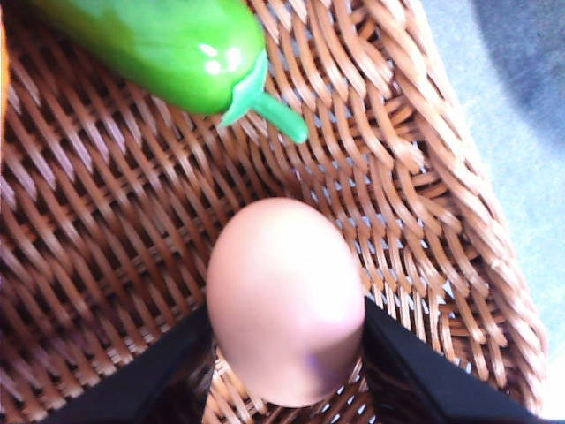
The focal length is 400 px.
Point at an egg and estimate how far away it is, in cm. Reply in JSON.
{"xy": [285, 289], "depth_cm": 9.0}
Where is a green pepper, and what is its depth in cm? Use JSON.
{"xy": [195, 52], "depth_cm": 9.0}
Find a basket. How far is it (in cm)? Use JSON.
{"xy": [122, 185], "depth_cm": 12.0}
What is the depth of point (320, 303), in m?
0.092
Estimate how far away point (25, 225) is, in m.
0.113
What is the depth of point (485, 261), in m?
0.110
